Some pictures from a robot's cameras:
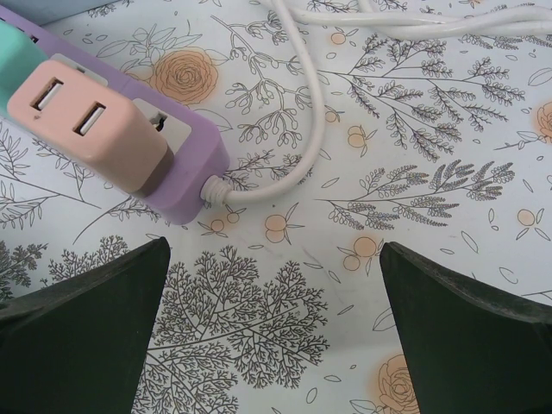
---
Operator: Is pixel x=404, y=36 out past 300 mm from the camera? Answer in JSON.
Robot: {"estimate": false}
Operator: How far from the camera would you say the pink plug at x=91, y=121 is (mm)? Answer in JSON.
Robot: {"estimate_mm": 109}
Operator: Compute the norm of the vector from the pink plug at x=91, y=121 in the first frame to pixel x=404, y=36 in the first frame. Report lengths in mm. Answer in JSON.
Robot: {"estimate_mm": 186}
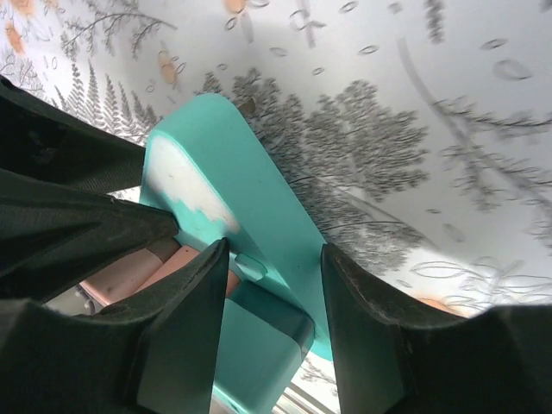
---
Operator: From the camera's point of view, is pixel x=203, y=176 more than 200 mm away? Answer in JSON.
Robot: {"estimate": false}
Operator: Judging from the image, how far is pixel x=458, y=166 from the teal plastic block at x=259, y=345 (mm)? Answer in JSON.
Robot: {"estimate_mm": 103}
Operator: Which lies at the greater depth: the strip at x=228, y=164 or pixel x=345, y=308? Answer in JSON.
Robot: {"estimate": "strip at x=228, y=164"}
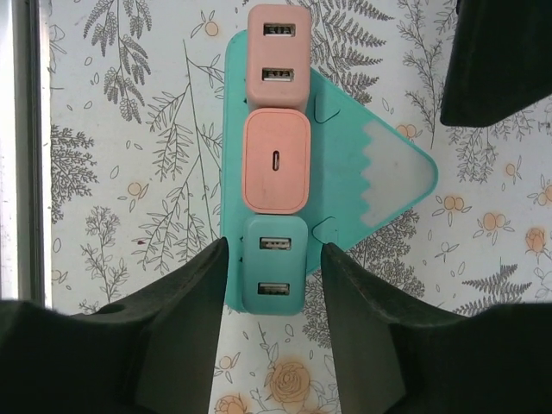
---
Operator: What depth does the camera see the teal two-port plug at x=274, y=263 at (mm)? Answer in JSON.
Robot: {"estimate_mm": 133}
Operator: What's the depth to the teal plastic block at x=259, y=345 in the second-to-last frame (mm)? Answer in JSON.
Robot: {"estimate_mm": 140}
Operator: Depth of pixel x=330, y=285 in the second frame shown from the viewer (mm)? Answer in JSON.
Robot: {"estimate_mm": 119}
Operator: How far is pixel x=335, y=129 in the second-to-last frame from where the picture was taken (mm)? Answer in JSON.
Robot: {"estimate_mm": 139}
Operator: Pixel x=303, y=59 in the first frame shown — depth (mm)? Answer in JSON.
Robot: {"estimate_mm": 200}
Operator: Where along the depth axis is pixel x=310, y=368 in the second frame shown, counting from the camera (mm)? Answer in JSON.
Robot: {"estimate_mm": 240}
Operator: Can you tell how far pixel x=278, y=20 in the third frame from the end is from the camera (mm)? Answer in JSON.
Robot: {"estimate_mm": 213}
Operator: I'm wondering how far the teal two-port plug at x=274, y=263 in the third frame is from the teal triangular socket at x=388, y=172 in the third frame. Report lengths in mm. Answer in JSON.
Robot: {"estimate_mm": 89}
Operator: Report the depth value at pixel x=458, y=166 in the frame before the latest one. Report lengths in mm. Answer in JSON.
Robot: {"estimate_mm": 118}
